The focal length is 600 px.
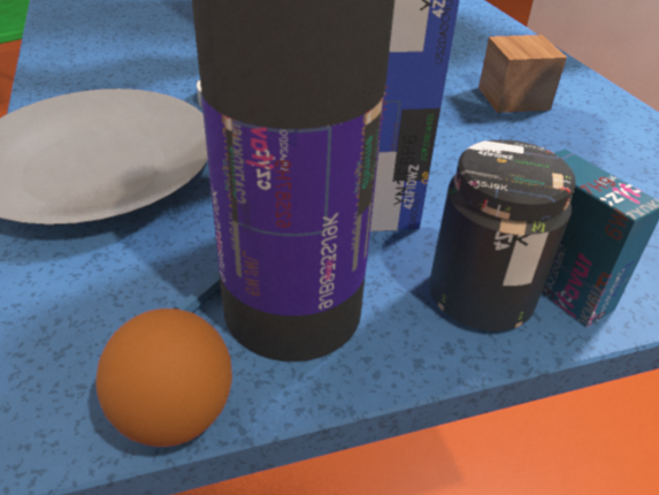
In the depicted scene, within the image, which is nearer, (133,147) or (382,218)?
(382,218)

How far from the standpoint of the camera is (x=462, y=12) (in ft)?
2.608

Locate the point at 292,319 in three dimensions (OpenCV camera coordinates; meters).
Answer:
(-0.020, 0.039, 0.327)

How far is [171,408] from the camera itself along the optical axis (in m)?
0.270

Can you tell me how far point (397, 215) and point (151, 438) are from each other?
235 mm

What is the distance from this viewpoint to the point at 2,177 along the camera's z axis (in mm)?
461

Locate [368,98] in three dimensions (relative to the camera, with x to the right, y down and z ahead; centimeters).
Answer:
(1.7, -6.5, 25.8)

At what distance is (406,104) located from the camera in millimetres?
376

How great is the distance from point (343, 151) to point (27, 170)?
0.335m

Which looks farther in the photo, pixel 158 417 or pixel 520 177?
pixel 520 177

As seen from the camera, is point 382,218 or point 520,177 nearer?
point 520,177

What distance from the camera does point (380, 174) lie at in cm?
41.0

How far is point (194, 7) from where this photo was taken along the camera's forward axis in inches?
9.41

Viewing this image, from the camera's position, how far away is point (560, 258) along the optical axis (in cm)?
37.9

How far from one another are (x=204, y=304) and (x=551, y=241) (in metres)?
0.210

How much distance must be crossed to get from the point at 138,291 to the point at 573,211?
0.896 feet

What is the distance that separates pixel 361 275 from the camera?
1.116ft

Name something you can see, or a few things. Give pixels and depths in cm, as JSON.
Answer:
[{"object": "plate", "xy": [83, 155], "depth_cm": 49.8}, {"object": "ball", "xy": [163, 377], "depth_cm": 26.8}, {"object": "box", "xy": [599, 242], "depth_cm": 35.0}, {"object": "cube", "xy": [521, 73], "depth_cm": 56.2}]
